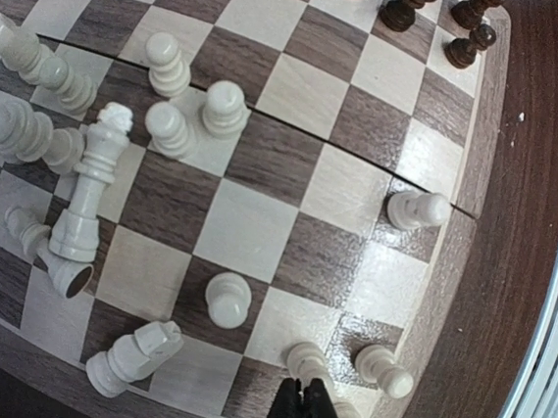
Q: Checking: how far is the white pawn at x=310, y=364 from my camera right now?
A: 10.6 centimeters
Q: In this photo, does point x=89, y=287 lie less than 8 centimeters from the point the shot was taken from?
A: nope
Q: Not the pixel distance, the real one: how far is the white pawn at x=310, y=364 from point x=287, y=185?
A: 6.5 centimeters
